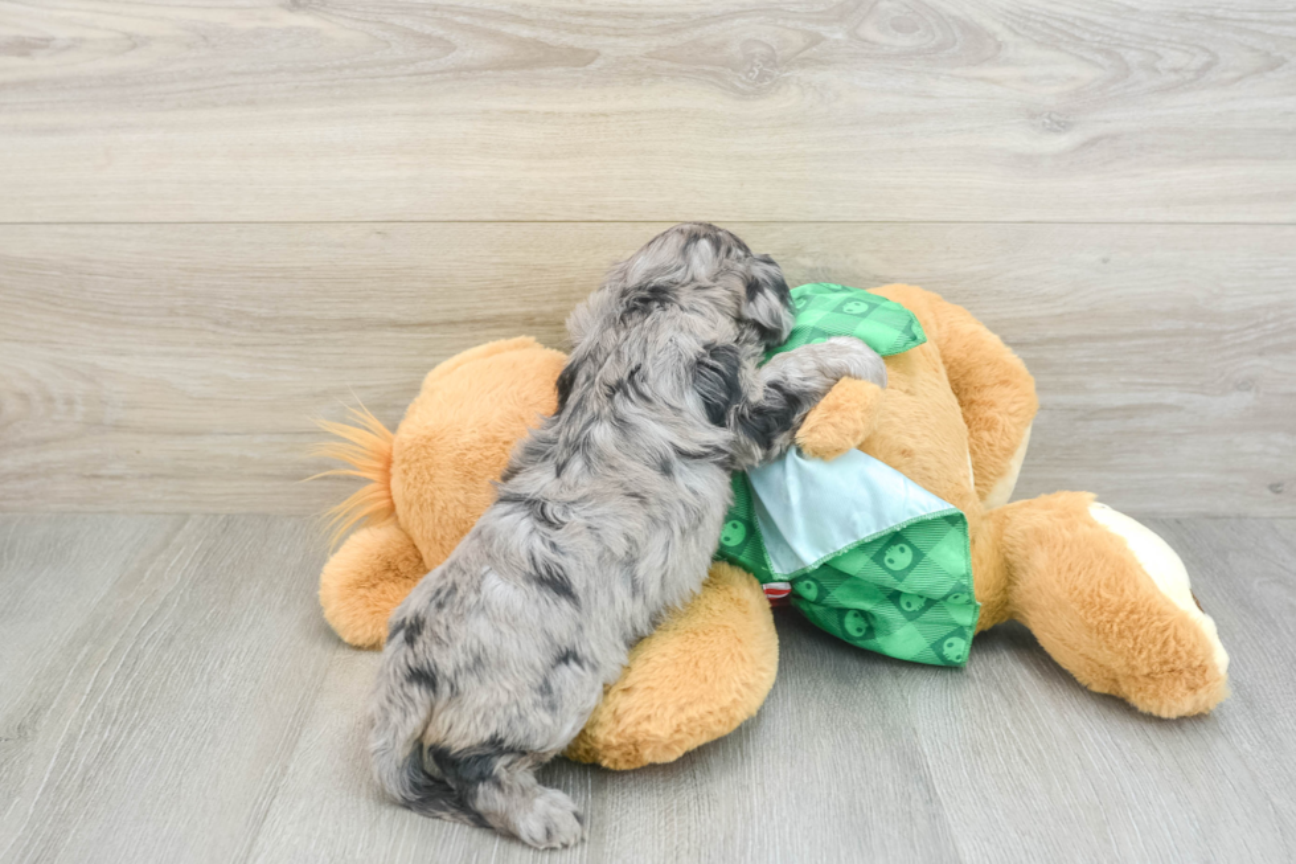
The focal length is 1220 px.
Query: Planning a pinch grasp: is the plush stuffed animal at pixel 729,622 narrower than the 300 millimeters finger gap?
Result: yes
Query: Do you know how wide the green checkered bandana at pixel 888,560 is? I need it in mm.
Result: around 126 millimeters
Query: Check the length of the green checkered bandana at pixel 888,560. I need it in mm.
Result: around 199 millimeters
